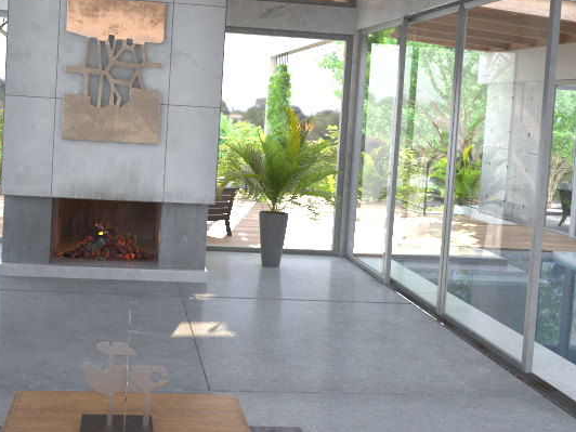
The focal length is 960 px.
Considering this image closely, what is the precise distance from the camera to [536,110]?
6.76m

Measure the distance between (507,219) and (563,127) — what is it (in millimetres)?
9045

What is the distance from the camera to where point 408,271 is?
952 centimetres

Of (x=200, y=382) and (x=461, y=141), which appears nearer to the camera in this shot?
(x=200, y=382)

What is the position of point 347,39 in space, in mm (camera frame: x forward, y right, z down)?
(11488, 707, -2120)

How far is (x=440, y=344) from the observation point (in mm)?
7479

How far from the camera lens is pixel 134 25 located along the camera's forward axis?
29.4 feet

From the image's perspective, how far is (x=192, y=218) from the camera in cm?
944

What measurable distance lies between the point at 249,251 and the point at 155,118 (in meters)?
2.95

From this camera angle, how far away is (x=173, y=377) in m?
6.09

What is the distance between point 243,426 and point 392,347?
3.27 metres

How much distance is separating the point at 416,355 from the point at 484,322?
2.56 ft

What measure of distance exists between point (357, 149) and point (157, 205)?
2.51 meters

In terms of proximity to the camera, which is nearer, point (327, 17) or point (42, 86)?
point (42, 86)

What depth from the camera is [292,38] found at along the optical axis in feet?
37.4

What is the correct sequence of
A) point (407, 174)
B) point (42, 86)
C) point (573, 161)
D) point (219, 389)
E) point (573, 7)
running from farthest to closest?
1. point (573, 161)
2. point (573, 7)
3. point (407, 174)
4. point (42, 86)
5. point (219, 389)

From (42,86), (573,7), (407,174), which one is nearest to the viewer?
(42,86)

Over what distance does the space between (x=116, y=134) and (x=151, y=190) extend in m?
0.63

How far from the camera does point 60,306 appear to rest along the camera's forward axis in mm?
7878

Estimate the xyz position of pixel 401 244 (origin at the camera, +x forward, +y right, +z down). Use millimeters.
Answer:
(9805, 1143, 282)

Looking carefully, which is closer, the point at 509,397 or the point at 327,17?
the point at 509,397

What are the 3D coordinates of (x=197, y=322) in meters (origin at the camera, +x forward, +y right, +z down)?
(7.67, -0.72, 0.84)

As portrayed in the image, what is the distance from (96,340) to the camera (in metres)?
6.87
